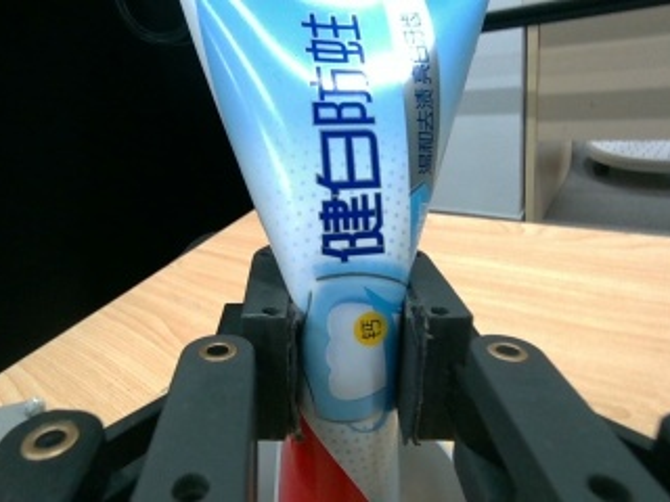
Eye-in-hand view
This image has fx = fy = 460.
(1) From the camera's point of view, is point 30,237 more than 80 centimeters away? Return a boolean.
Solution: true
(2) Give the pixel coordinates of the blue-and-white toothpaste tube.
Solution: 348,157
(3) Give the depth of point 560,214 relative to the camera.
Solution: About 152.4 centimeters.
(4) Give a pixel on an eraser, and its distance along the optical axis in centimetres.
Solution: I can't find the eraser in this picture.
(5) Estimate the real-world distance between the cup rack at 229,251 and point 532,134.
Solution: I can't spot any cup rack.
